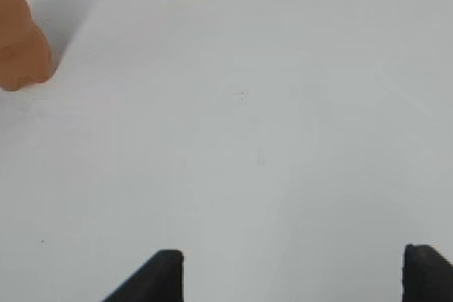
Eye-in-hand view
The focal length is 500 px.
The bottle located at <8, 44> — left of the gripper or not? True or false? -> True.
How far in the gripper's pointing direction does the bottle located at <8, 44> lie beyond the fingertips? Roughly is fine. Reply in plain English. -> 35 centimeters in the pointing direction.
